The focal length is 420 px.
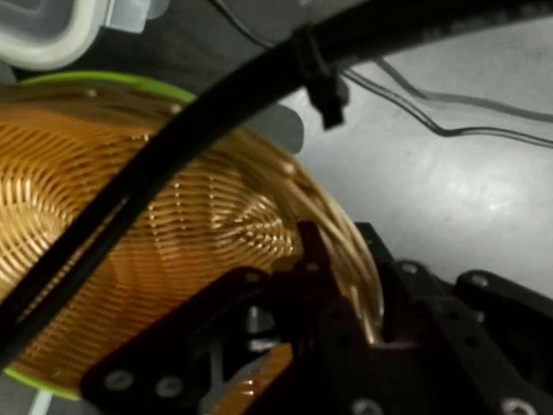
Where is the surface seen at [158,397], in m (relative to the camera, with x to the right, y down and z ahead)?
(-0.023, 0.037, 0.083)

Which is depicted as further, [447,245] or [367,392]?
[447,245]

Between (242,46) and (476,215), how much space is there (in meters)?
0.204

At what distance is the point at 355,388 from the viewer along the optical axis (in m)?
0.073

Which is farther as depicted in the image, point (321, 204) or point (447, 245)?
point (447, 245)

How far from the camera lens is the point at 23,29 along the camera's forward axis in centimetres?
16.9

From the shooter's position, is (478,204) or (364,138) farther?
(478,204)

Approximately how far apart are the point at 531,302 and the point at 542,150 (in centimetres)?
21.4

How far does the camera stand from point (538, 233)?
326 mm

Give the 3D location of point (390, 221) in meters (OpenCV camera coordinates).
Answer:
(0.083, 0.010, 0.311)

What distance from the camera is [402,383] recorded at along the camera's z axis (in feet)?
0.282

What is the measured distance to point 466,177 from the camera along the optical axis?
29.3 cm

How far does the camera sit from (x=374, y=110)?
263mm

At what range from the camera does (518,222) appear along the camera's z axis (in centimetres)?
31.8

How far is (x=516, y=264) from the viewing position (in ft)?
1.124

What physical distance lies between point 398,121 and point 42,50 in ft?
0.650

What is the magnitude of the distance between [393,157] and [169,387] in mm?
231
